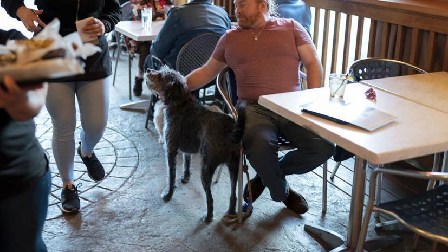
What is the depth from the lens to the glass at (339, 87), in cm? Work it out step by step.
Edges: (338, 73), (338, 98)
True size across the line of sight ≈ 12.1 cm
Size in the image = 98 − 73 = 25 px
Focal length ≈ 540 px
Depth = focal length × true size ÷ size in the image = 540 × 12.1 ÷ 25 = 261.4 cm
